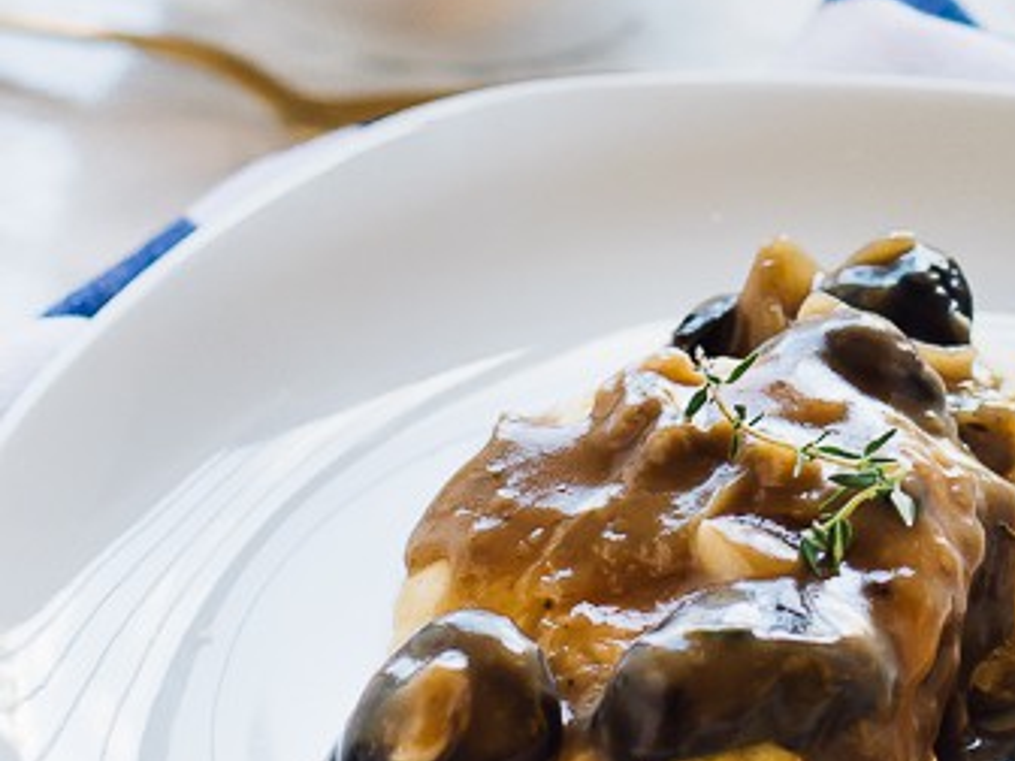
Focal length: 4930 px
The range from the camera to the thyme sprig at [835, 457] is 0.449 metres.
